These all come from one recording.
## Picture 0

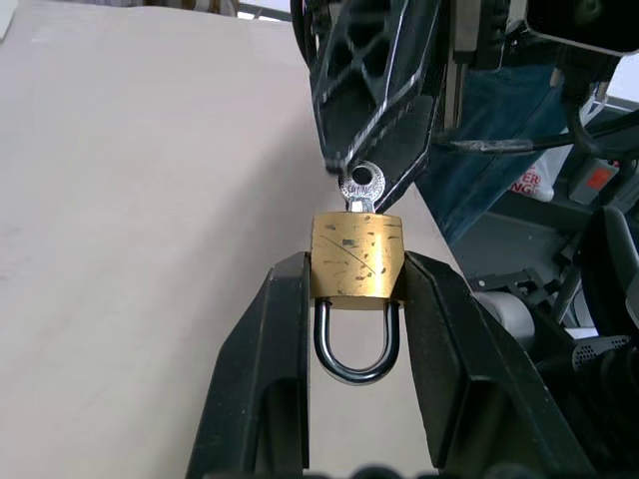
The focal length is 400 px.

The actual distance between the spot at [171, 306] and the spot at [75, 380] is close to 57 mm.
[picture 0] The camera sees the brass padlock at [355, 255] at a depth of 92 mm.
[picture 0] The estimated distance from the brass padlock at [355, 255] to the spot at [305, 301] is 21 mm.
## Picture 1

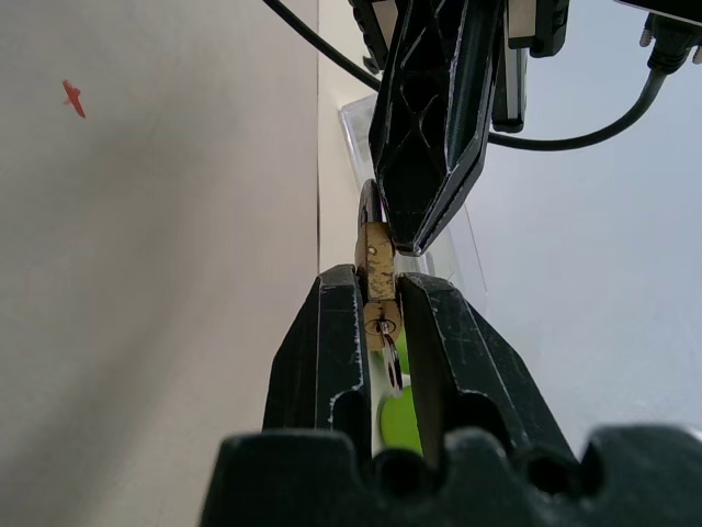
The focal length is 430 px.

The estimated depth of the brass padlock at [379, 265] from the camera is 100 mm.
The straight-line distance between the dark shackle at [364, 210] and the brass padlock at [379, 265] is 20 mm.
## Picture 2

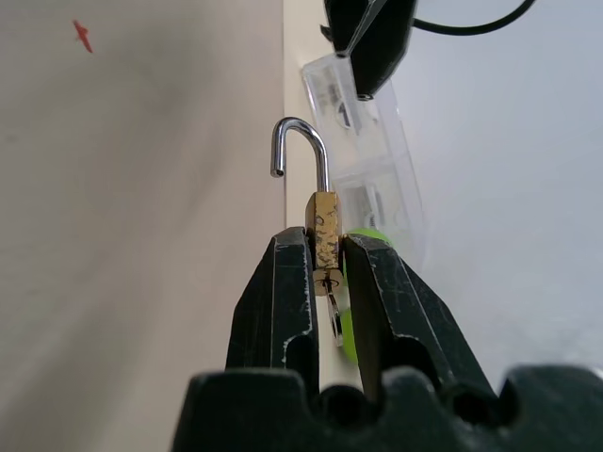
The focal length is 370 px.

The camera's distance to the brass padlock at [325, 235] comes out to 99 mm.
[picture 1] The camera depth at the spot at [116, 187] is 181 mm.
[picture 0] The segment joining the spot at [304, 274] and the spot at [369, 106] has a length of 40 mm.
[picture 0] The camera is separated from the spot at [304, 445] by 67 mm.
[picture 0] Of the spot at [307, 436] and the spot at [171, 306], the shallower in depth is the spot at [307, 436].
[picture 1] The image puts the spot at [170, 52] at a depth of 229 mm.
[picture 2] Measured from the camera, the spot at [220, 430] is 50 mm away.
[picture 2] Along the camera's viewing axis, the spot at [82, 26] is 172 mm out.
